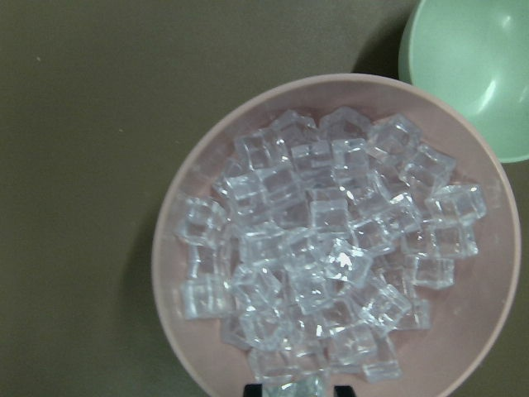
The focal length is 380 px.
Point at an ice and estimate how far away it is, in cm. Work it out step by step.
Location: (207, 298)
Edges: (182, 300), (228, 293)
Span in the image = √((228 - 182)² + (300 - 293)²) = 47 px
Actual span ≈ 2.7 cm
Distance from the camera = focal length × actual span / span in the image = 380 × 2.7 / 47 = 21.8 cm
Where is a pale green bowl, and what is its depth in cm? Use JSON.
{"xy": [465, 49], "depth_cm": 28.6}
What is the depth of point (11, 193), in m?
0.270
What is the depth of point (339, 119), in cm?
23.4
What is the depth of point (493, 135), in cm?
27.5
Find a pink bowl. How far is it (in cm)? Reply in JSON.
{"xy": [438, 357], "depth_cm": 23.8}
